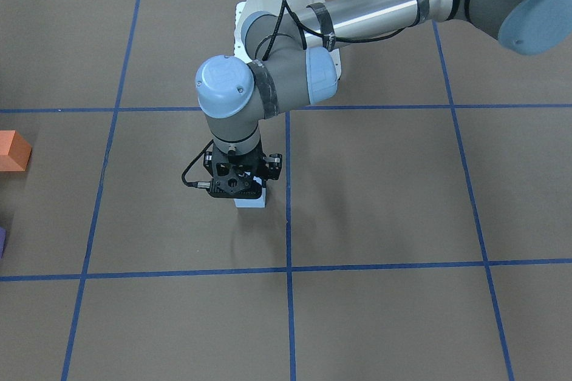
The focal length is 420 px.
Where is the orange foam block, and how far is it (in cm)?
(2, 150), 84.3 cm
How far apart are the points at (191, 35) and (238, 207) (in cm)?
51.6
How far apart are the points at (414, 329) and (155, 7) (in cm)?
103.8
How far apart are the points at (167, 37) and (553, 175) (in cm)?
100.0
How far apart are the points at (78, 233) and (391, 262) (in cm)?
63.6
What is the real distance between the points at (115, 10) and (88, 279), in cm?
72.6
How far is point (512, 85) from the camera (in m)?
1.06
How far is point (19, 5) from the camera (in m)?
1.09
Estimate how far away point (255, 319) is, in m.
0.79
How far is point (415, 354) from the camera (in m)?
0.78
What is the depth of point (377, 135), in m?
0.98
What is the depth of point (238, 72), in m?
0.54
